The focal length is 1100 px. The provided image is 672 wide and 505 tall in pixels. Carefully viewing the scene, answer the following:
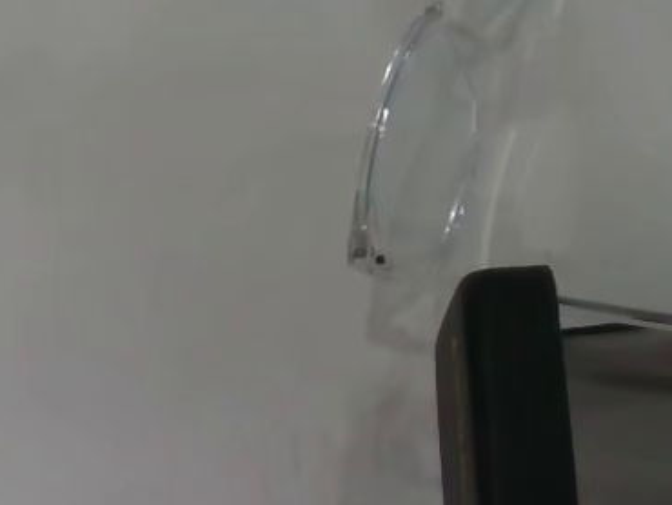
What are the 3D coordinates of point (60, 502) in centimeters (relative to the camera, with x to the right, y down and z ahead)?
(-8.2, 7.5, 32.9)

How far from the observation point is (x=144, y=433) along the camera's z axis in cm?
32.3

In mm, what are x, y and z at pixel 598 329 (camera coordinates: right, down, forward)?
(62, 18, 272)

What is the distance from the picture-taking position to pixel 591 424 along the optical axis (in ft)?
0.881

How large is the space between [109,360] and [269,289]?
0.058m

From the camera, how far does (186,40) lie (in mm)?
355

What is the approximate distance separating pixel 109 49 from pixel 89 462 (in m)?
0.137

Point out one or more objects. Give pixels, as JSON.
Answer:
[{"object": "case wall", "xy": [505, 455]}, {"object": "glasses", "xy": [469, 89]}]

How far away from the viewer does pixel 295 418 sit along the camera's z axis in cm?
30.4

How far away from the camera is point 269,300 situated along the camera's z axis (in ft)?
1.038

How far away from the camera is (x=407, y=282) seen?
30.0cm

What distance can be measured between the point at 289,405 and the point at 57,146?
12.9cm

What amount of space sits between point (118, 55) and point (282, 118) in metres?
0.072

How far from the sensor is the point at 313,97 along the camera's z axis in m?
0.328

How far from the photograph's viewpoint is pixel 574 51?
0.296 m

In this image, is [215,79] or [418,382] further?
[215,79]

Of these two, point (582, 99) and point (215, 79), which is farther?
point (215, 79)
